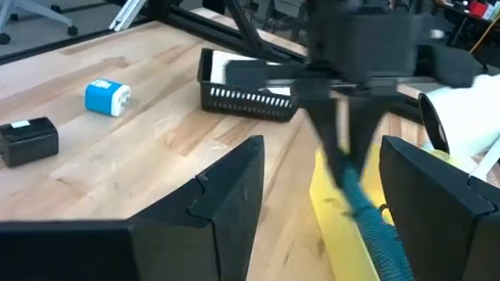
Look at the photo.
Query: Under 0.65 m from my fingertips to the charger?
Result: Yes
Query: In this wrist-cam shot, is the black basket at (230, 99) on the left or the right side of the fingers?
Result: left
Query: gripper pushed 0.2 m where it points... still short of the black basket at (230, 99)?
Result: Yes
